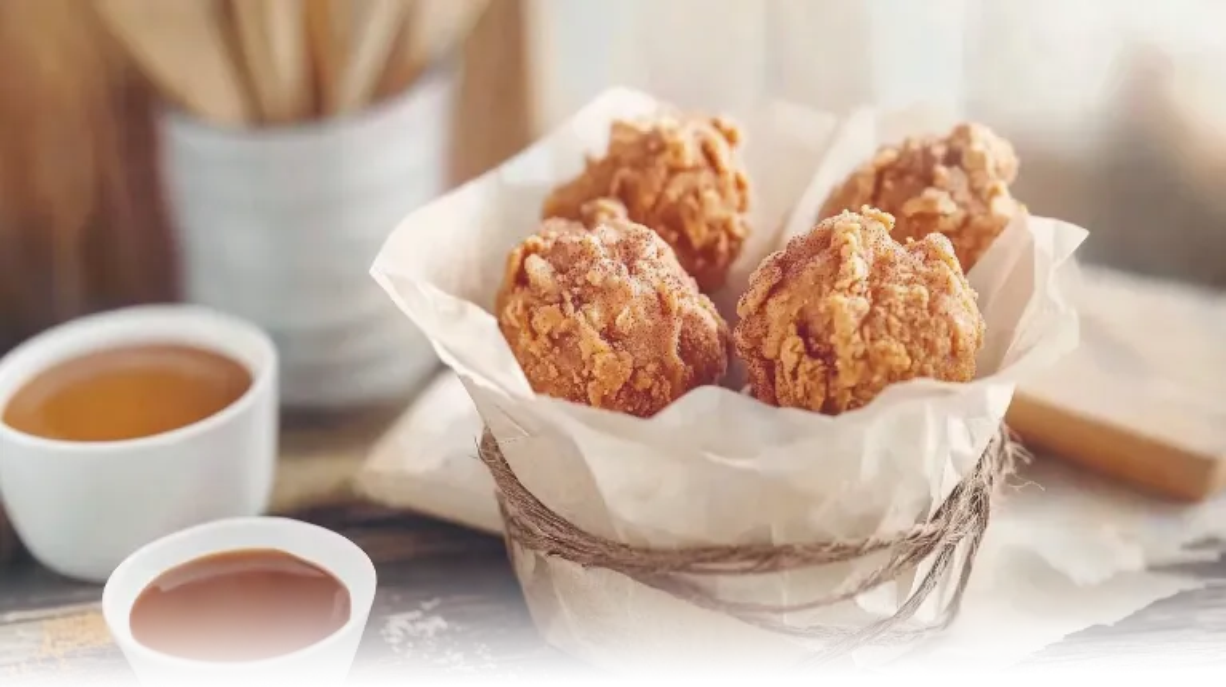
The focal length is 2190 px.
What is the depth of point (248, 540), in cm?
54.8
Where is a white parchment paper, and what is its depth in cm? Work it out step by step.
Position in the image: (715, 425)
Endpoints: (422, 401), (1070, 349)
Span in the image = sqrt((1070 - 422)**2 + (401 - 349)**2) = 650 px
Physical span ~ 15.2 cm
Depth = focal length * physical span / span in the image = 2190 * 15.2 / 650 = 51.2 cm
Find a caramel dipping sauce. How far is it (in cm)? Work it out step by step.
Position in the image: (238, 607)
Endpoints: (130, 617), (349, 598)
Span in the image = sqrt((349 - 130)**2 + (617 - 598)**2) = 220 px
Physical span ~ 5.3 cm
Depth = focal length * physical span / span in the image = 2190 * 5.3 / 220 = 52.8 cm
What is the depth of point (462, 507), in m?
0.608
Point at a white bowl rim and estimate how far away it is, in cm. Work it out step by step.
Position in the image: (237, 667)
Endpoints: (103, 612), (378, 583)
Span in the image = sqrt((378 - 103)**2 + (612 - 583)**2) = 277 px
Physical span ~ 6.5 cm
Depth = focal length * physical span / span in the image = 2190 * 6.5 / 277 = 51.4 cm
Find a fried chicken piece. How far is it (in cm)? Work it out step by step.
Position in the image: (855, 315)
Endpoints: (734, 337), (974, 293)
Span in the image = sqrt((974 - 734)**2 + (337 - 293)**2) = 244 px
Physical span ~ 5.6 cm
Depth = focal length * physical span / span in the image = 2190 * 5.6 / 244 = 50.3 cm
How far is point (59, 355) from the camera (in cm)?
62.1
